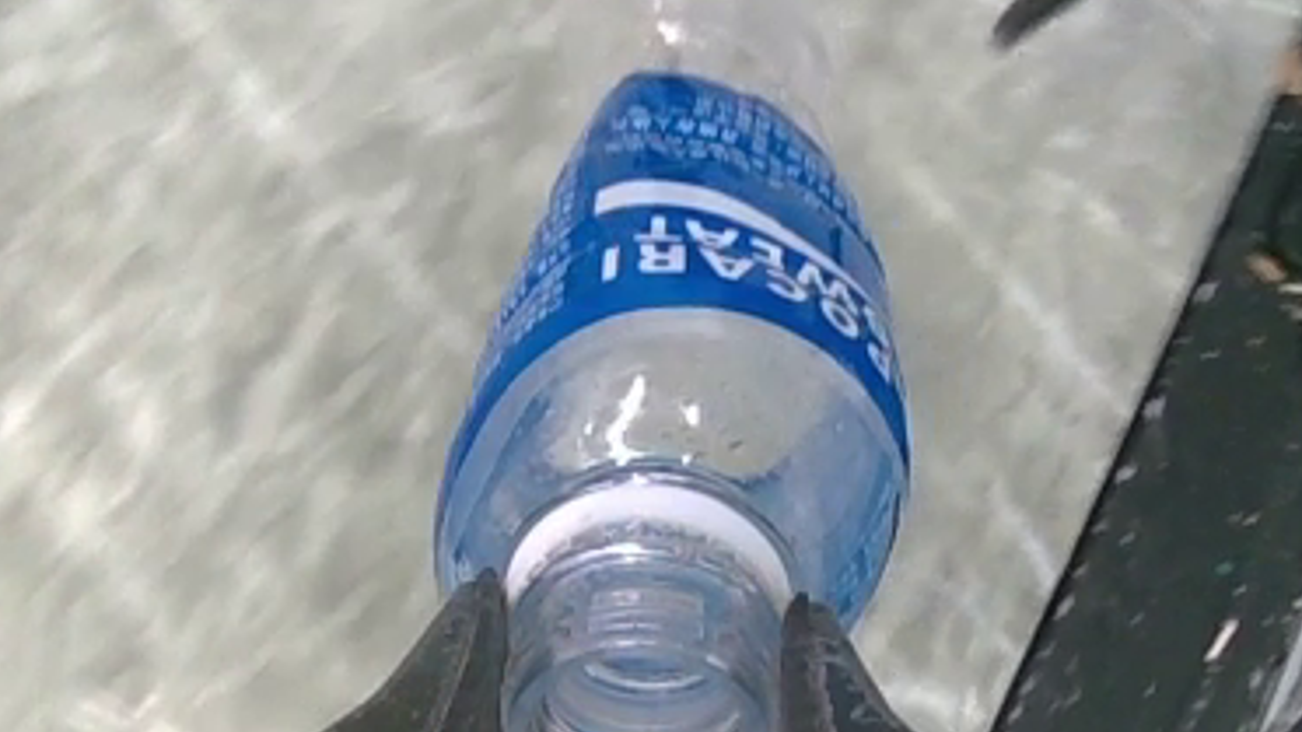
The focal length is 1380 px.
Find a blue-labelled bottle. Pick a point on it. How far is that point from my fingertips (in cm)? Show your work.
Where the fingertips would meet: at (665, 624), depth ≈ 14.9 cm
Blue-labelled bottle: at (680, 453), depth ≈ 14.1 cm
Forward = object depth - fingertip depth = 14.1 - 14.9 = -0.8 cm
Right of the fingertips ≈ 0.2 cm
Down from the fingertips ≈ -1.8 cm
Straight-line distance = √(forward² + right² + down²) = √((-0.8)² + 0.2² + (-1.8)²) = 2.0 cm
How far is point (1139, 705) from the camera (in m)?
0.362
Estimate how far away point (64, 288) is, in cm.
35.6
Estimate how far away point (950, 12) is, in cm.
39.7
